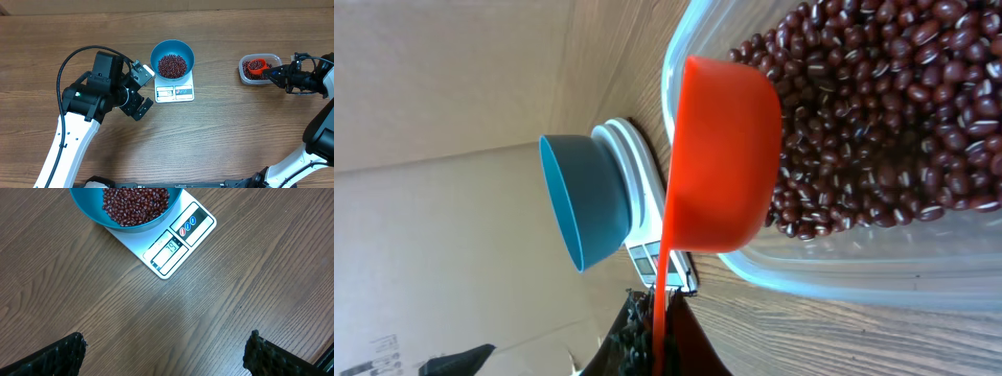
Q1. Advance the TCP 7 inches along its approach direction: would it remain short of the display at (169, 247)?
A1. yep

